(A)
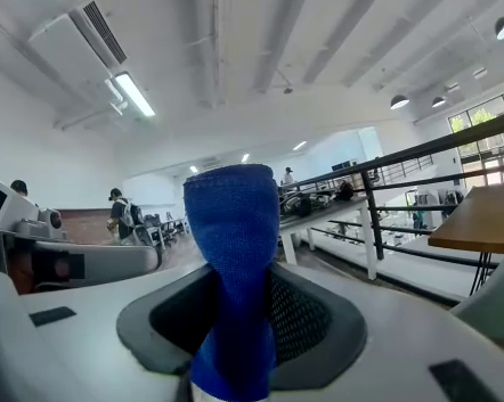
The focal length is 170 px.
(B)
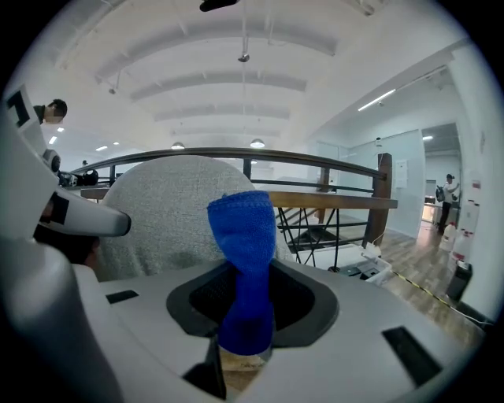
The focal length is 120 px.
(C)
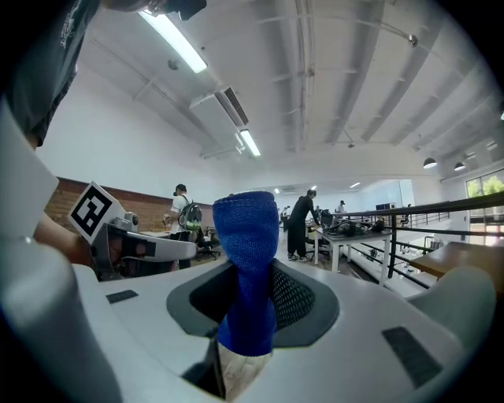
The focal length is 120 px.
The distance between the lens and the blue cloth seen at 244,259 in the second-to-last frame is 0.3 feet.
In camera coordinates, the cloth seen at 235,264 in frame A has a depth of 0.3 feet.
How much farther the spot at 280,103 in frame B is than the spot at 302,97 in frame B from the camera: 2.1 feet.
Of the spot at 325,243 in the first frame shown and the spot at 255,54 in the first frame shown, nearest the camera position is the spot at 325,243 in the first frame shown.
